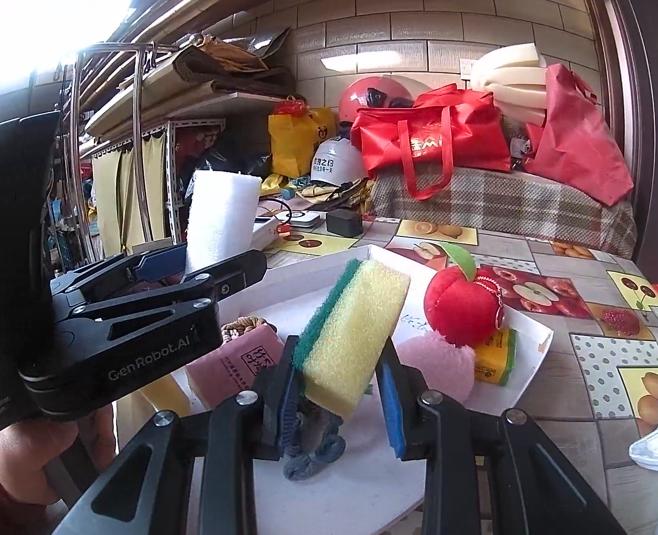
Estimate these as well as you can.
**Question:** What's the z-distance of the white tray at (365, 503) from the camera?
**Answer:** It's roughly 11.6 centimetres from the lens.

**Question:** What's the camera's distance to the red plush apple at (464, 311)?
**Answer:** I'd say 18.4 centimetres.

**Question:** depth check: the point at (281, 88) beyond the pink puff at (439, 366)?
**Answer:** Yes

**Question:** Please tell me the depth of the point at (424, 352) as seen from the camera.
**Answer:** Around 17.4 centimetres.

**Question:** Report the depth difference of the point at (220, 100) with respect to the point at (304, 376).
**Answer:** 62.4 centimetres more distance.

